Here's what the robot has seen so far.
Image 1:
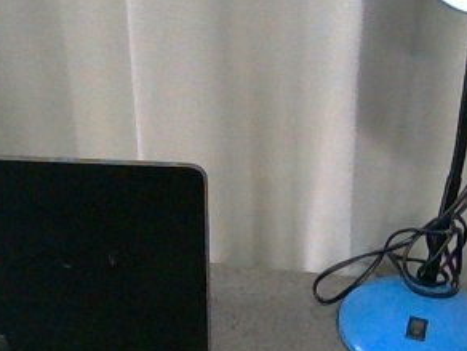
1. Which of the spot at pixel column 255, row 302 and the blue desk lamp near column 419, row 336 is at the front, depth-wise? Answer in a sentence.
Of the spot at pixel column 255, row 302 and the blue desk lamp near column 419, row 336, the lower depth value goes to the blue desk lamp near column 419, row 336.
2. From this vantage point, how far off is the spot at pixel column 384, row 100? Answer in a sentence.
The depth at the spot at pixel column 384, row 100 is 563mm.
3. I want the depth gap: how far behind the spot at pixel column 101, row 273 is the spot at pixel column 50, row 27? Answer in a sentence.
Relative to the camera, the spot at pixel column 50, row 27 is deeper than the spot at pixel column 101, row 273 by 203mm.
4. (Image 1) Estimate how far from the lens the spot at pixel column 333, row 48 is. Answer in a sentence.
By my estimate, the spot at pixel column 333, row 48 is 534mm from the camera.
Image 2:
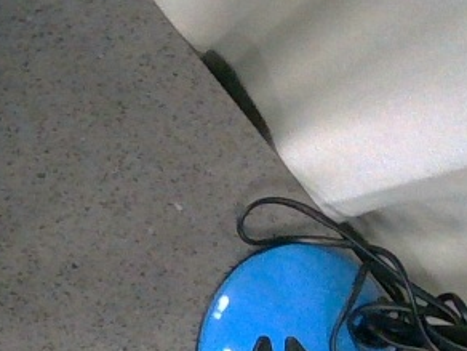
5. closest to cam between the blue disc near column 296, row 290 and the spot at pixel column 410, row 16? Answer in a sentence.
Measured from the camera, the closer of the blue disc near column 296, row 290 and the spot at pixel column 410, row 16 is the spot at pixel column 410, row 16.
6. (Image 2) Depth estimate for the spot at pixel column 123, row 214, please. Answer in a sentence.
By my estimate, the spot at pixel column 123, row 214 is 358mm from the camera.
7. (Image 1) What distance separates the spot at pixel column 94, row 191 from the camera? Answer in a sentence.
Looking through the camera, the spot at pixel column 94, row 191 is about 360mm away.
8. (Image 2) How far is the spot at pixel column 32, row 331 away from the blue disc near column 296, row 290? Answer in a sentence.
Measured in 3D, the distance from the spot at pixel column 32, row 331 to the blue disc near column 296, row 290 is 150mm.
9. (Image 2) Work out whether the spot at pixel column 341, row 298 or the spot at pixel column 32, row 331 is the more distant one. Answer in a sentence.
When the spot at pixel column 341, row 298 and the spot at pixel column 32, row 331 are compared by camera distance, the farther is the spot at pixel column 341, row 298.
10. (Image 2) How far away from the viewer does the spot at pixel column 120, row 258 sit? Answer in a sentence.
The image puts the spot at pixel column 120, row 258 at a depth of 353mm.
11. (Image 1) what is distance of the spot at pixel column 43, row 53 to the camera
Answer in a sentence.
The z-distance from the camera to the spot at pixel column 43, row 53 is 608mm.
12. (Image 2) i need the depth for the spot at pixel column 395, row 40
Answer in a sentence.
The z-distance from the camera to the spot at pixel column 395, row 40 is 322mm.
